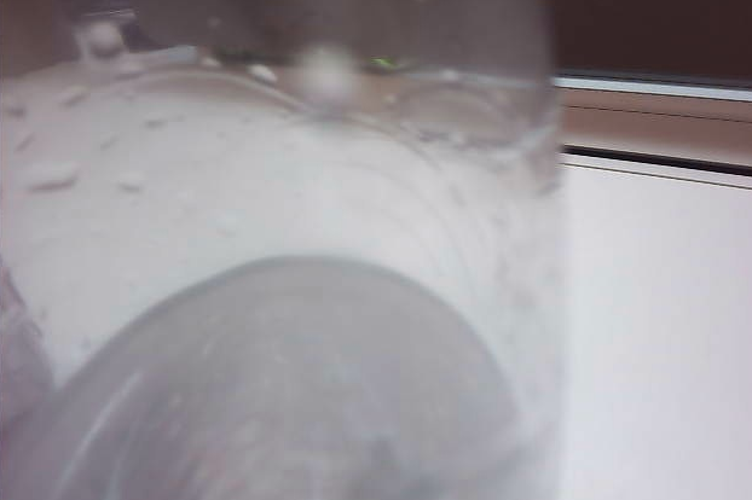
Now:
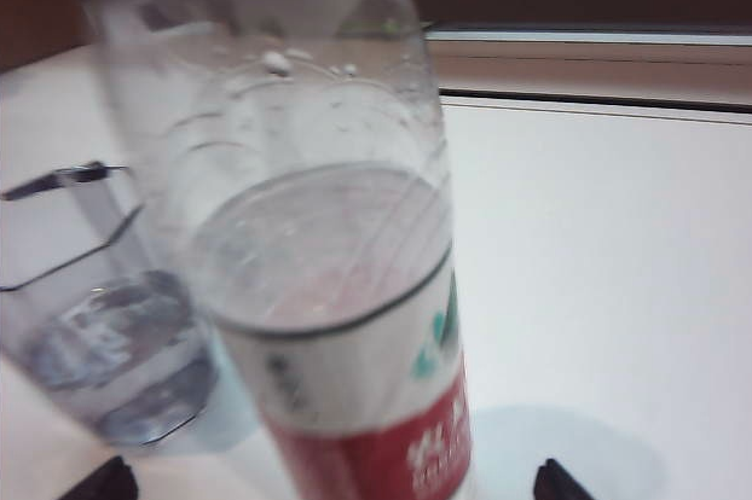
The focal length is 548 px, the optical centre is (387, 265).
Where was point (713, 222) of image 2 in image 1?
[714, 306]
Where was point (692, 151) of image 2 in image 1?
[692, 217]
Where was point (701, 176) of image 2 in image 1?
[702, 248]
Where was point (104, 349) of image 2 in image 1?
out of view
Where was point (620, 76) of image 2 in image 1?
[618, 127]
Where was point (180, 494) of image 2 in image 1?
out of view
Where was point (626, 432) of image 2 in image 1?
out of view
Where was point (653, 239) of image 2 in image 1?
[639, 323]
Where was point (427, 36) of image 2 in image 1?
[416, 72]
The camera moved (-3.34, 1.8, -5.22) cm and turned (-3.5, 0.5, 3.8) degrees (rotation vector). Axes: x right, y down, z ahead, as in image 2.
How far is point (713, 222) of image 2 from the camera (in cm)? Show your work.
Same point in image 1: (714, 306)
Lens distortion: small
Corrected for the turn = (714, 306) rotated by (3.5, -0.5, -3.8) degrees = (708, 251)
Shift in y = 251 - 222 = 29 px
Pixels from centre = 251 - 265 = -14 px
Depth = (focal length * move down - pixels from centre * move ahead) / shift = (548 * 1.8 - (-14) * (-5.22)) / 29 = (986.4 - 73.08) / 29 = 913.32 / 29 = 31.5 cm
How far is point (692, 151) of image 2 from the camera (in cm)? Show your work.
Same point in image 1: (692, 217)
Lens distortion: small
Corrected for the turn = (692, 217) rotated by (3.5, -0.5, -3.8) degrees = (683, 163)
Shift in y = 163 - 151 = 12 px
Pixels from centre = 163 - 265 = -102 px
Depth = (focal length * move down - pixels from centre * move ahead) / shift = (548 * 1.8 - (-102) * (-5.22)) / 12 = (986.4 - 532.44) / 12 = 453.96 / 12 = 37.8 cm
